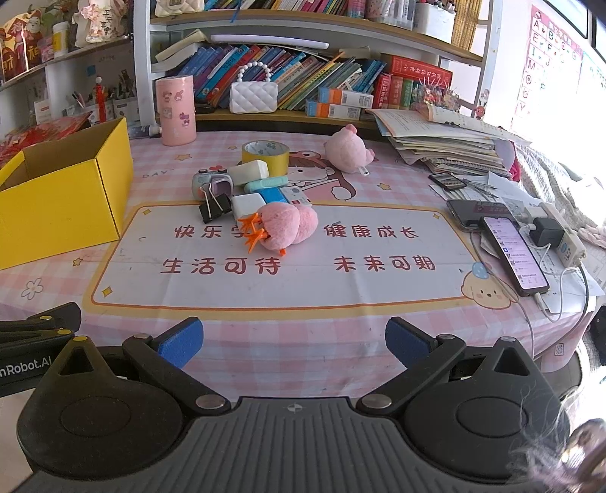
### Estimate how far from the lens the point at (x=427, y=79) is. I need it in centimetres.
65.9 cm

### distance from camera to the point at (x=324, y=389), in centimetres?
25.6 cm

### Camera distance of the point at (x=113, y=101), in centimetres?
69.4 cm

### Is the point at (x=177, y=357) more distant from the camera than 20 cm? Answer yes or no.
no

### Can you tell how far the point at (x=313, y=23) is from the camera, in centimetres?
57.2 cm

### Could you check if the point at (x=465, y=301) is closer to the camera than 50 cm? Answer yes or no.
yes

